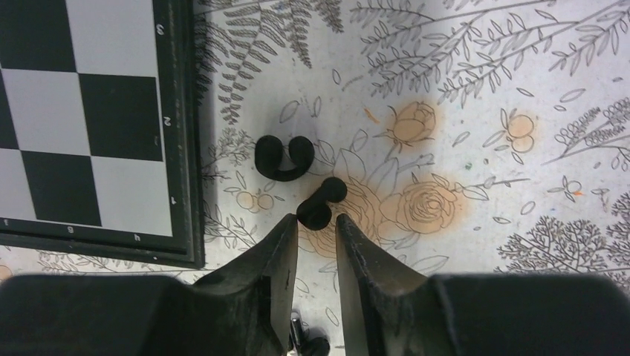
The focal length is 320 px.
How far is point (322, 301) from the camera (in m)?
0.172
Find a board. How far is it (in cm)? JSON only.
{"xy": [101, 178], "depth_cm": 14.5}
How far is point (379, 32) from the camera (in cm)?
13.2
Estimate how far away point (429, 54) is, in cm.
13.2
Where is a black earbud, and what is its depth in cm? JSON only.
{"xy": [270, 150], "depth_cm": 14.1}
